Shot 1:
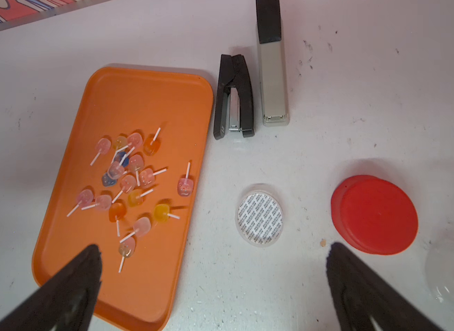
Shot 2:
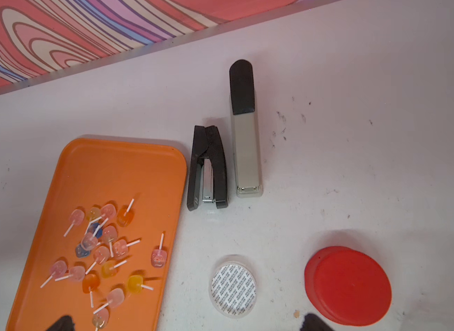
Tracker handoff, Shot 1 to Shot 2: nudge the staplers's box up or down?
down
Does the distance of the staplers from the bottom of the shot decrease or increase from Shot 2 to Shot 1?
increase
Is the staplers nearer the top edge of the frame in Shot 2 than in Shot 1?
no
